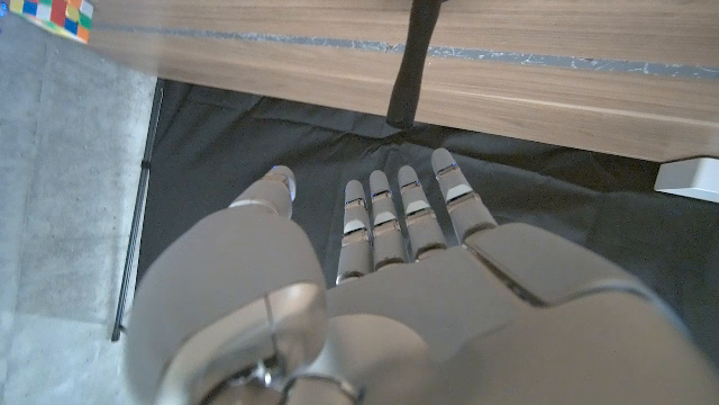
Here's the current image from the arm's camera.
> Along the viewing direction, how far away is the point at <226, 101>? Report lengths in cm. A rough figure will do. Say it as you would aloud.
seventy-two centimetres
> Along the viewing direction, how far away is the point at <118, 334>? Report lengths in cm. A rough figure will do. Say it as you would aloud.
ninety centimetres
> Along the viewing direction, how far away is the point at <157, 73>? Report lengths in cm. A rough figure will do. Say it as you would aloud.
seventy-three centimetres
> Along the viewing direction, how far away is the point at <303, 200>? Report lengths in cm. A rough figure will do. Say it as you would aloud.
sixty-five centimetres
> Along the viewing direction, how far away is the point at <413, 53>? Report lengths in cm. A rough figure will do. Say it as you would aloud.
thirteen centimetres
